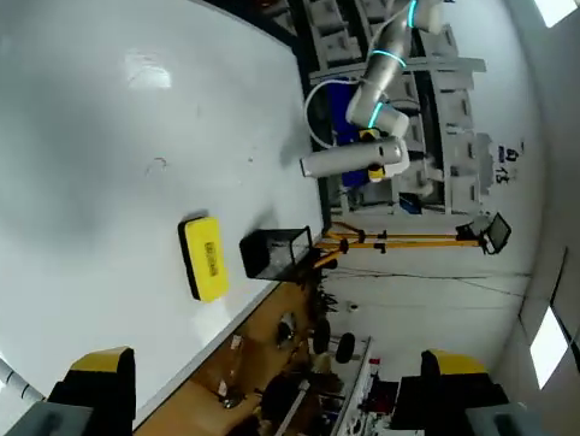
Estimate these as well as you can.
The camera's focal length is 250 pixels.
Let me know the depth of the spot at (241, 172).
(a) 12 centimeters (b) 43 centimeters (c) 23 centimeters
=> b
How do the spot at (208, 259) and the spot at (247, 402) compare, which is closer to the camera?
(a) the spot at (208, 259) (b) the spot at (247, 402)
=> a
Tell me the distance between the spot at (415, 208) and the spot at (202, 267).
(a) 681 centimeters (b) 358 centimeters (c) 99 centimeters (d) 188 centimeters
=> d
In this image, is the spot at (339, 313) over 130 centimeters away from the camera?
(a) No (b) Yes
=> b
